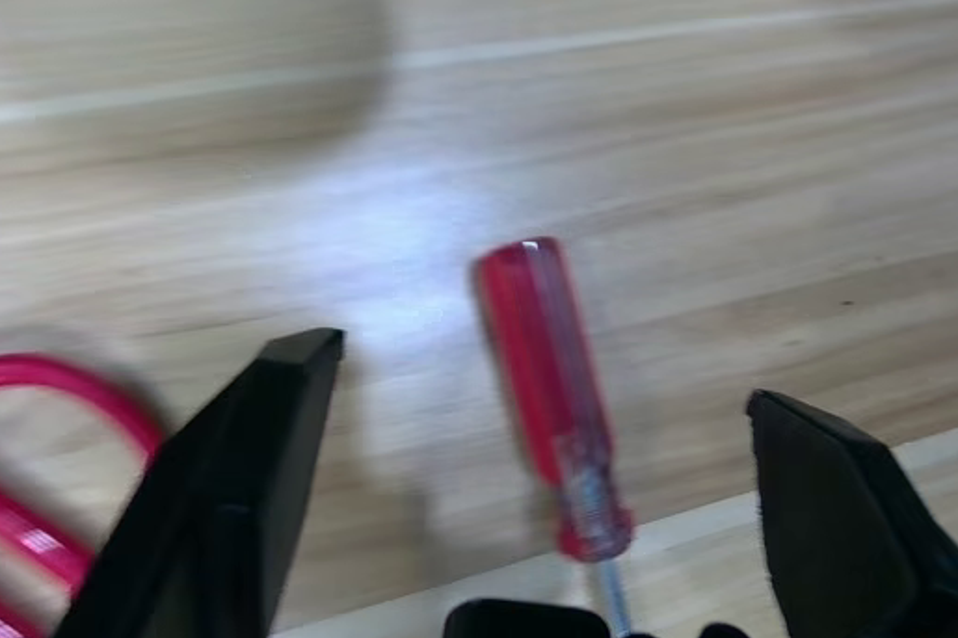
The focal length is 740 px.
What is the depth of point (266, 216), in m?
0.19
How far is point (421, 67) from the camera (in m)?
0.20
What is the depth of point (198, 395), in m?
0.18
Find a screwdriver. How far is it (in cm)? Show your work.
Position in the image: (525, 289)
Opposite edges: (527, 450), (608, 428)
Apparent size = √((608 − 527)² + (450 − 428)²) = 84 px
Real size ≈ 2.2 cm
Depth = focal length × real size / apparent size = 740 × 2.2 / 84 = 19.4 cm
